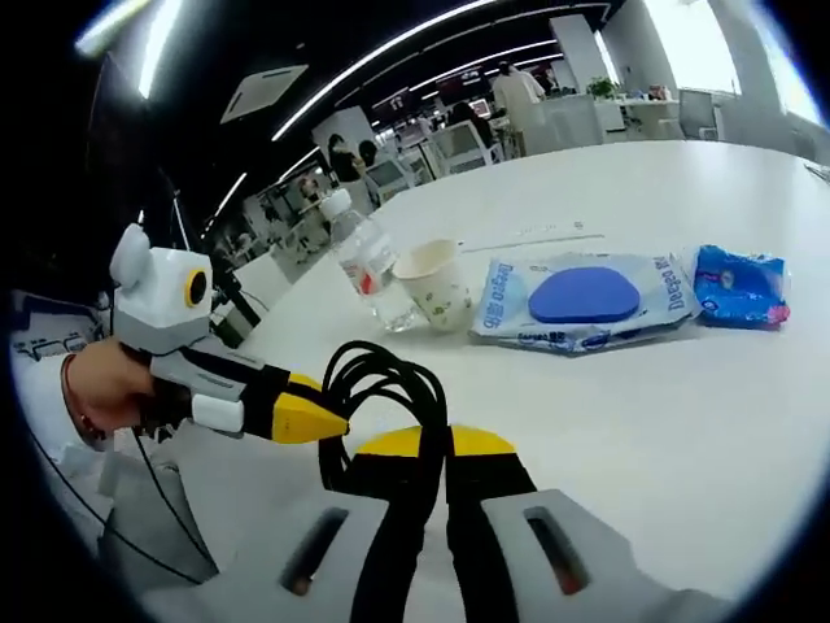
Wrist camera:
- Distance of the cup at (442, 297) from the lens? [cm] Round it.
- about 26 cm
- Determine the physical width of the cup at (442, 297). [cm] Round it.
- about 5 cm
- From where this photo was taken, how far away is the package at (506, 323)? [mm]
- about 257 mm
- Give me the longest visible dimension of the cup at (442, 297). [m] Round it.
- about 0.09 m
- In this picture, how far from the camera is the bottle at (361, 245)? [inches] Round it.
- about 11 in
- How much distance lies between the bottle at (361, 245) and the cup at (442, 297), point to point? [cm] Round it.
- about 10 cm
